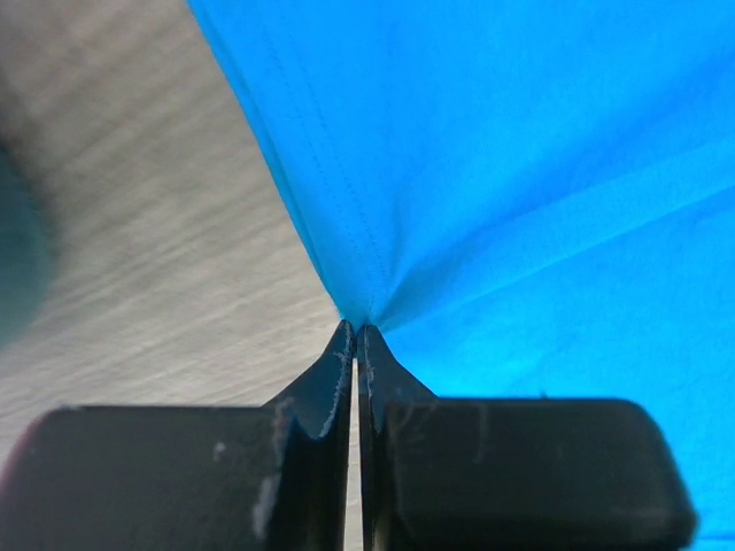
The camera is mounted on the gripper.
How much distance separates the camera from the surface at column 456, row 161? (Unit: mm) Looks like 161 mm.
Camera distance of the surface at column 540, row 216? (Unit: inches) Around 6.5 in.
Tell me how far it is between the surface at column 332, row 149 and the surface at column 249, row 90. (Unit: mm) Roughly 37 mm in a straight line.
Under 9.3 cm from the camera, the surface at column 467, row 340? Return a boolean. false
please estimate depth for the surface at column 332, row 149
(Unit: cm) Maybe 16.7 cm.
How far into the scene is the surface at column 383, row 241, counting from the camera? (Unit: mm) Close to 176 mm.
